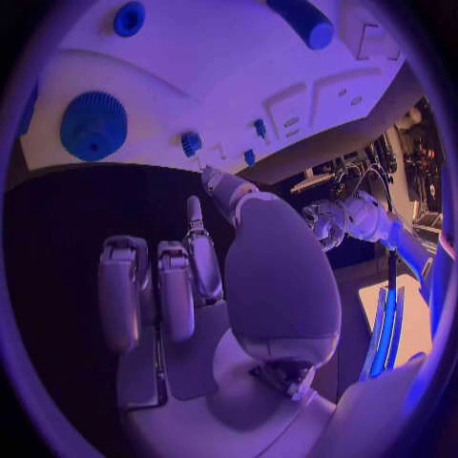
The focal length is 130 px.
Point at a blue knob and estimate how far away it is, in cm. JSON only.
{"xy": [191, 143], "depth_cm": 13.6}
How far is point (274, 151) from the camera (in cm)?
27.6
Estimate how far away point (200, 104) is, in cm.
10.7
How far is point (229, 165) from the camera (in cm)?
28.1
